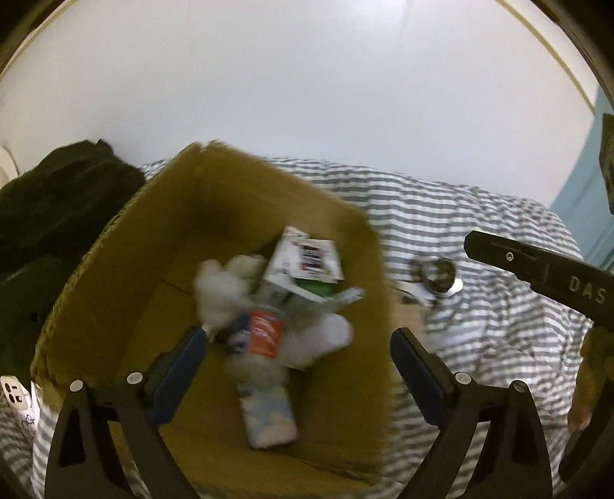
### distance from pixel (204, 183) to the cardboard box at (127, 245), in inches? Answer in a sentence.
My estimate is 4.7 inches.

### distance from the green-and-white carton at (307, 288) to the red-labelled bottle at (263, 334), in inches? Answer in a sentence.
My estimate is 2.4 inches.

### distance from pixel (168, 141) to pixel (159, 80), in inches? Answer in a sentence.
My estimate is 5.3 inches.

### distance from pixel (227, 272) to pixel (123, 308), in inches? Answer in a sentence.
My estimate is 4.8 inches.

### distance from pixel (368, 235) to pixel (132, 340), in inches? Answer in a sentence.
My estimate is 11.5 inches.

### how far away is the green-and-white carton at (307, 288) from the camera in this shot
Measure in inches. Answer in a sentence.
It's roughly 9.1 inches from the lens.

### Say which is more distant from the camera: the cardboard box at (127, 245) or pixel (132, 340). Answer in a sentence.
Pixel (132, 340) lies farther out.

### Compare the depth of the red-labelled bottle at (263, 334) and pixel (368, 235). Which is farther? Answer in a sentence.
Pixel (368, 235) is farther.

